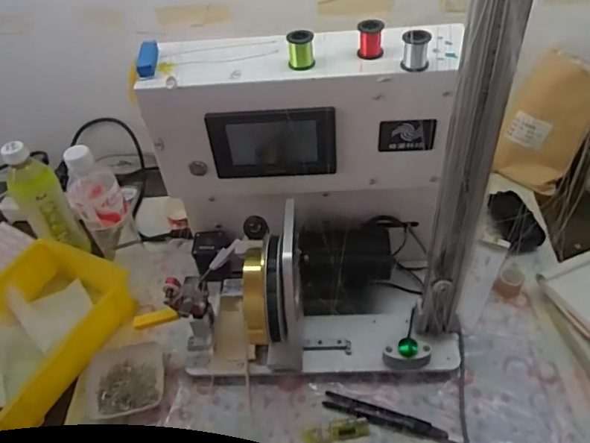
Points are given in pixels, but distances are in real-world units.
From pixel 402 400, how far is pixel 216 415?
0.751 ft

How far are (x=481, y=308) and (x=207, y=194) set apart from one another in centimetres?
40.1

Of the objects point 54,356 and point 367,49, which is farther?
point 54,356

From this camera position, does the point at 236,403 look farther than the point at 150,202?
No

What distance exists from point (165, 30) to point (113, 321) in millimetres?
448

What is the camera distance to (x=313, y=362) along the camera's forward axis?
0.646 metres

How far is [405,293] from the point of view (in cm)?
69.3

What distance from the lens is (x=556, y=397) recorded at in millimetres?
612

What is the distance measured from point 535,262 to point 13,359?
0.747 m

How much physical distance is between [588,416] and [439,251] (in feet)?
0.892

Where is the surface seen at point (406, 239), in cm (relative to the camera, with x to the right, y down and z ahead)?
(15.2, 2.4, 70.2)

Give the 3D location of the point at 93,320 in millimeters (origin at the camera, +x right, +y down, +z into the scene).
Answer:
(-261, 128, 664)

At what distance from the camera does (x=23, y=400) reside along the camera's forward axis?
23.49 inches

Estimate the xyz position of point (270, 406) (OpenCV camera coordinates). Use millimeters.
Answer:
(-30, 227, 630)

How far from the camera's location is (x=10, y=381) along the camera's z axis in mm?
664

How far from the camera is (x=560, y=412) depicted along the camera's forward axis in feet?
1.970

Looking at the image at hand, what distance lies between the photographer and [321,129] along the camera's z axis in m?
0.552

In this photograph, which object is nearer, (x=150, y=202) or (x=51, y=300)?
(x=51, y=300)

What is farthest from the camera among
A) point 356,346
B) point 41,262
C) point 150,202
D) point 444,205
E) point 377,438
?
point 150,202

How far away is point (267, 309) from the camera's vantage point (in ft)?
1.696

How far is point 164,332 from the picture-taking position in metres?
0.728

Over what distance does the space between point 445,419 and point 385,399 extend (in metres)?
0.071

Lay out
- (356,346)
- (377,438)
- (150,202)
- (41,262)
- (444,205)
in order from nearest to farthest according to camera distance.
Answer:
(444,205), (377,438), (356,346), (41,262), (150,202)
